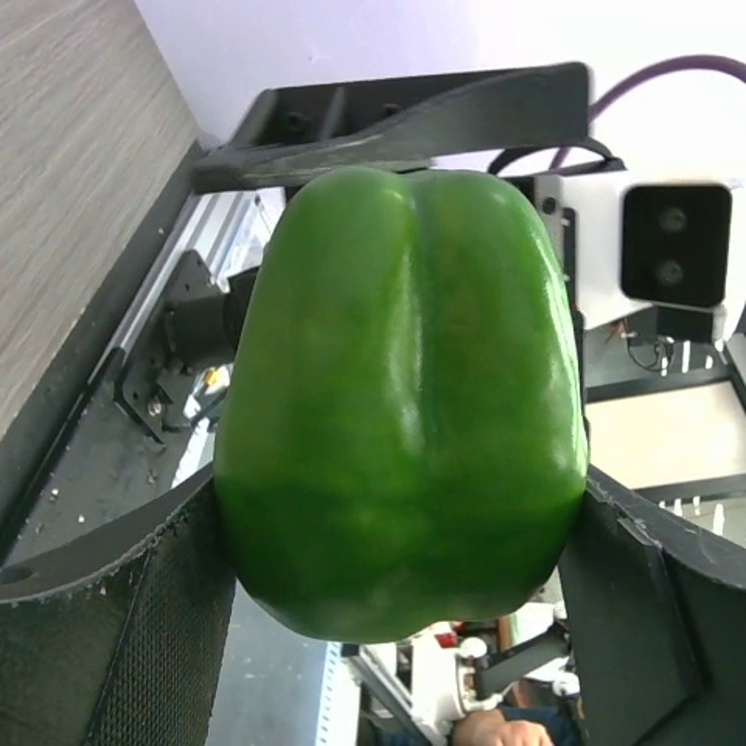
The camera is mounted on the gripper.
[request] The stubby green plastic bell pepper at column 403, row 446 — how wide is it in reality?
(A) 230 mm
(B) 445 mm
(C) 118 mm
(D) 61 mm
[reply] D
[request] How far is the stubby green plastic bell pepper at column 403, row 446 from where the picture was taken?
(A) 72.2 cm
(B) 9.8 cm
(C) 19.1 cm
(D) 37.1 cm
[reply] B
